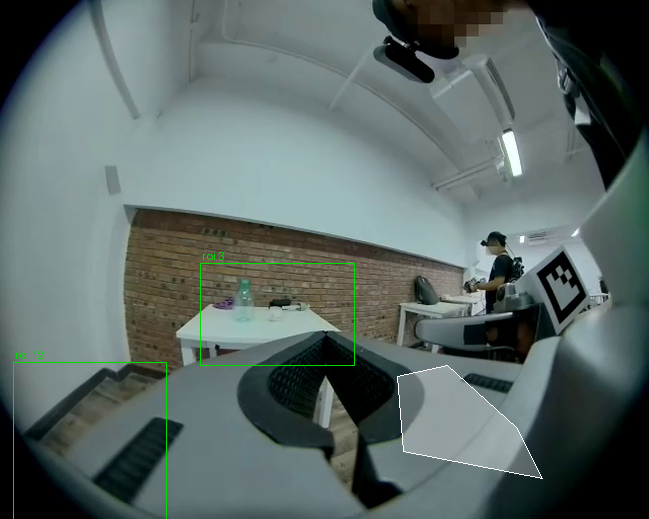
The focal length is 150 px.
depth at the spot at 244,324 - 0.74 metres
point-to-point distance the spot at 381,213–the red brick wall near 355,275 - 0.76 metres
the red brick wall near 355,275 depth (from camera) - 1.58 metres
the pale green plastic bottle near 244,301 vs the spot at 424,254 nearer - The pale green plastic bottle near 244,301
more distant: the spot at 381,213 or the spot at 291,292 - The spot at 381,213
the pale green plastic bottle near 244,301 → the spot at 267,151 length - 1.23 metres
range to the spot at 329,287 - 1.44 metres
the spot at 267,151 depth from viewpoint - 1.14 metres
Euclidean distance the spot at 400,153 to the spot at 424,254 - 1.61 metres
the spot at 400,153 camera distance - 1.98 metres
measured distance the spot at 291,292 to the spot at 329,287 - 0.36 metres
